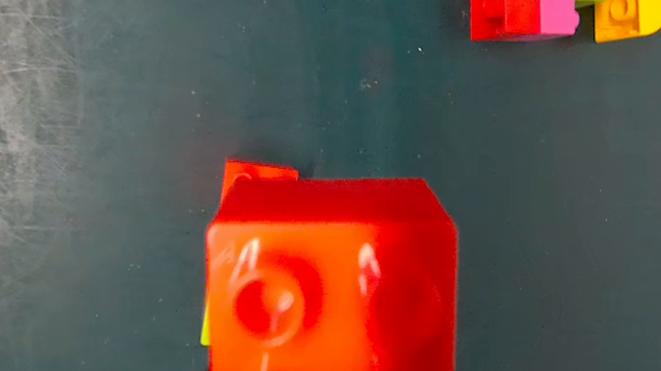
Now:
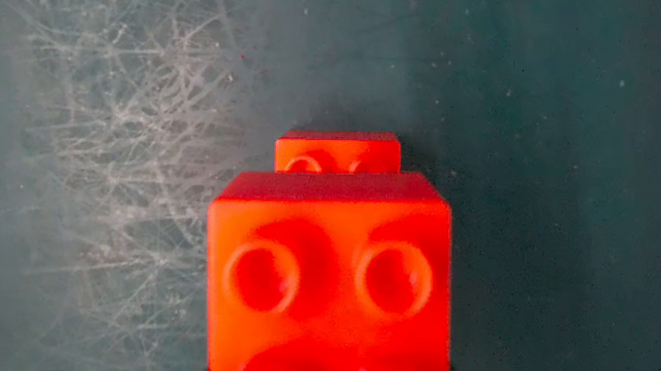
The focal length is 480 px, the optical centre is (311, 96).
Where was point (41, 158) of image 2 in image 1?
[48, 147]
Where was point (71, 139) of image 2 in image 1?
[75, 137]
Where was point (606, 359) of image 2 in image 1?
hidden
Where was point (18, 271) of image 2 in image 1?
[12, 228]
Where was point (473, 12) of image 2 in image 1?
[349, 103]
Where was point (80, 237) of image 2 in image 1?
[68, 208]
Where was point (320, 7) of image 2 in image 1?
[262, 82]
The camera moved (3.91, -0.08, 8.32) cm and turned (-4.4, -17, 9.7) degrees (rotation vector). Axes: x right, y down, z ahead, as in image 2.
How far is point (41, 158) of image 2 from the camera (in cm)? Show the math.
Same point in image 1: (48, 147)
Lens distortion: small
Without the rotation = (48, 147) rotated by (4.4, 17, -9.7) degrees = (220, 134)
Parallax in x = 220 - 41 = 179 px
Pixels from centre = 220 - 311 = -91 px
Depth = (focal length * move right - pixels from centre * move ahead) / parallax = (480 * 3.91 - (-91) * 8.32) / 179 = (1876.8 - (-757.12)) / 179 = 2633.92 / 179 = 14.7 cm
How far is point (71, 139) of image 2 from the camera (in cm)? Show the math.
Same point in image 1: (75, 137)
Lens distortion: small
Without the rotation = (75, 137) rotated by (4.4, 17, -9.7) degrees = (240, 122)
Parallax in x = 240 - 71 = 169 px
Pixels from centre = 240 - 311 = -71 px
Depth = (focal length * move right - pixels from centre * move ahead) / parallax = (480 * 3.91 - (-71) * 8.32) / 169 = (1876.8 - (-590.72)) / 169 = 2467.52 / 169 = 14.6 cm
